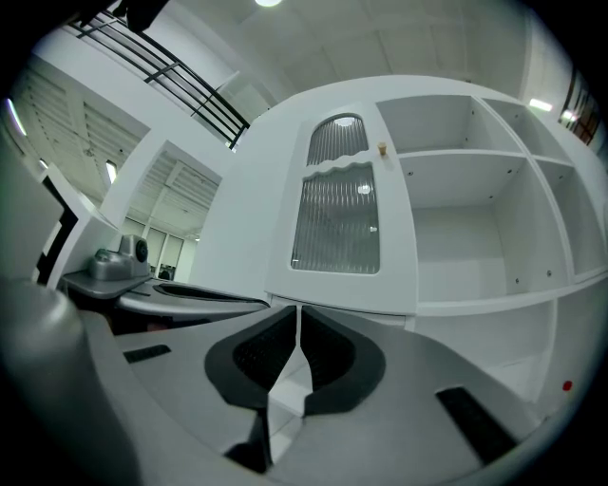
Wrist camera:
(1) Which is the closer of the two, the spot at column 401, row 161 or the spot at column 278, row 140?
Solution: The spot at column 401, row 161
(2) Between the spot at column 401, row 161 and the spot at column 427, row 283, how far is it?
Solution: About 0.35 metres
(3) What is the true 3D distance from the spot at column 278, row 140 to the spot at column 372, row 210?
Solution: About 1.21 metres
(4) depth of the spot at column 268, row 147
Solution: About 1.14 metres
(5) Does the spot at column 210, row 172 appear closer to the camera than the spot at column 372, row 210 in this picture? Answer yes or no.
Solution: No
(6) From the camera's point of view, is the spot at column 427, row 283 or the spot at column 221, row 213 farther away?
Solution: The spot at column 221, row 213
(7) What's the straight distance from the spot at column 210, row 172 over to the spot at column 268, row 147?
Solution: About 0.85 metres
